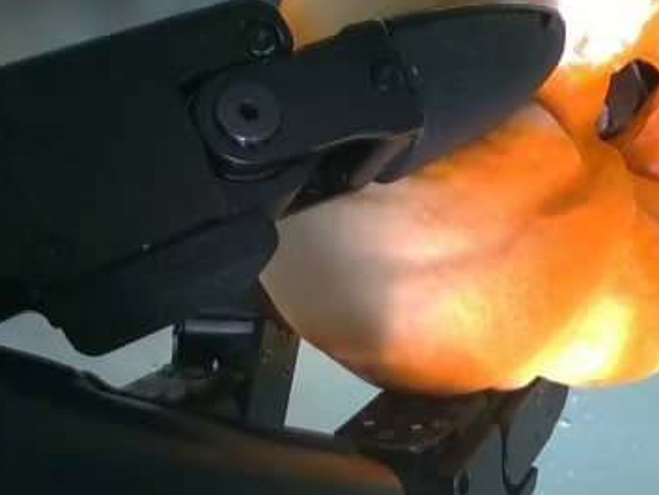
Tell me if point <168, 243> is farther away than point <592, 469>. Return a boolean.
False
Give me the range from the camera to point <62, 253>. (Unit: inches) Tell me briefly.
About 2.8 inches.
what's the real distance point <62, 253> to point <592, 469>
(Unit: inches) Tell me briefly.
About 6.5 inches apart.
i need the depth for point <90, 98>
(Unit: inches) Tell me briefly.
It's about 2.9 inches away.
How far from the camera would you say point <168, 43> is? (Unit: inches) Tell me briefly.
Around 3.1 inches.
At what distance from the camera does point <92, 254> appear? (Unit: inches) Tell me briefly.
It's about 2.8 inches away.
From the camera, how far is point <178, 83>? (Unit: inches) Tell me briefly.
It's 3.1 inches away.
